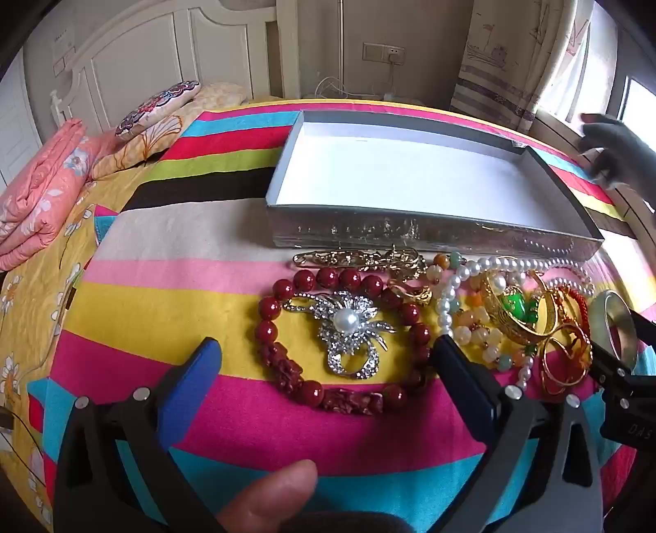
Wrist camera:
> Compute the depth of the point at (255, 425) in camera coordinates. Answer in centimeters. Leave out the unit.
9.3
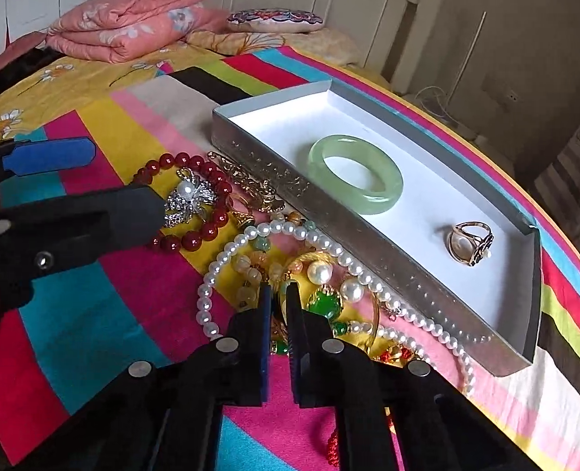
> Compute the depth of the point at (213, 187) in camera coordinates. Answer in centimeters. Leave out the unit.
17.7
